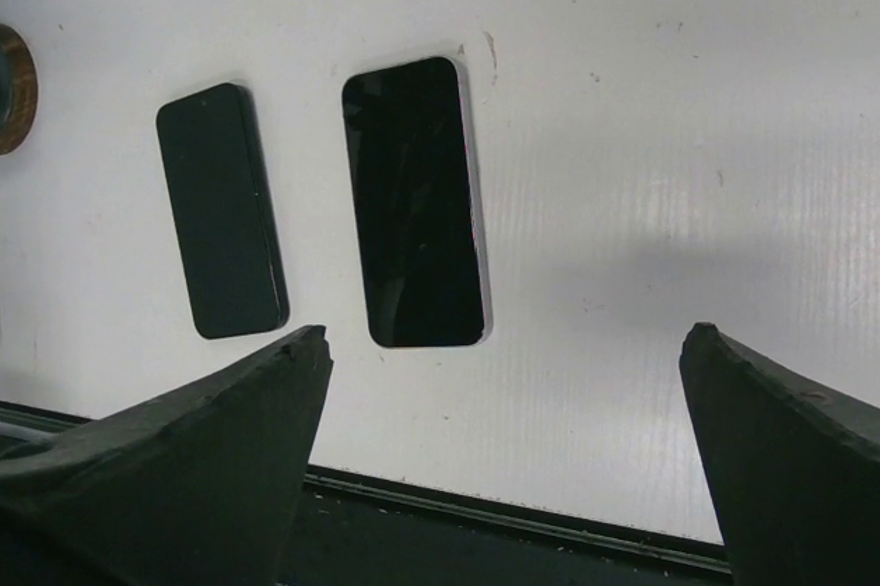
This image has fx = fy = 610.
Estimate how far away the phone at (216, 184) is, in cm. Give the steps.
True size ≈ 15.0 cm
Endpoints: (199, 92), (245, 333)
Size in pixels = √((245 - 199)² + (333 - 92)²) = 245 px
Distance from the camera = focal length × true size / size in pixels = 610 × 15.0 / 245 = 37.3 cm
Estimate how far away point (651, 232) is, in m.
0.280
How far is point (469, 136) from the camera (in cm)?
30.6
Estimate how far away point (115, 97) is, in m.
0.403
